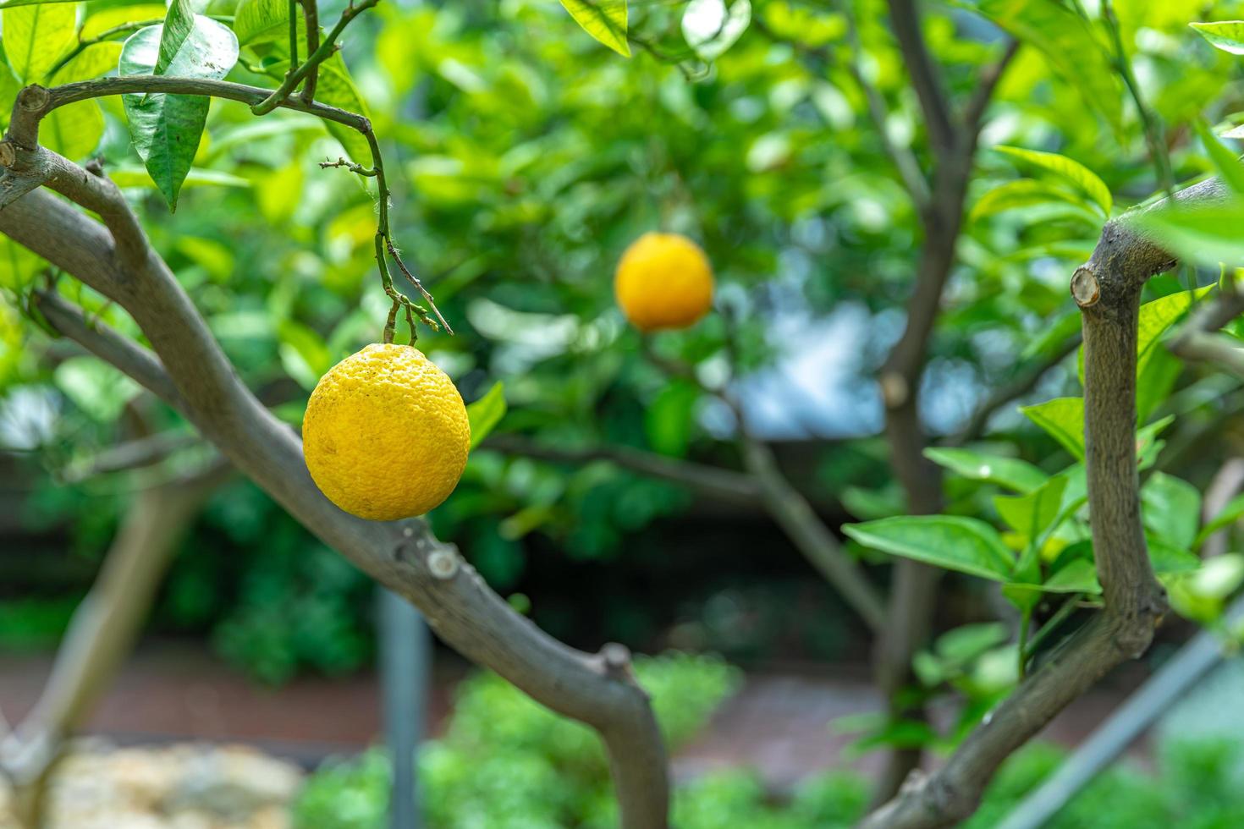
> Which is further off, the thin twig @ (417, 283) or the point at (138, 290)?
The point at (138, 290)
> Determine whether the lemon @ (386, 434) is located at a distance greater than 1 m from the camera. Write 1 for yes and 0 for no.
0
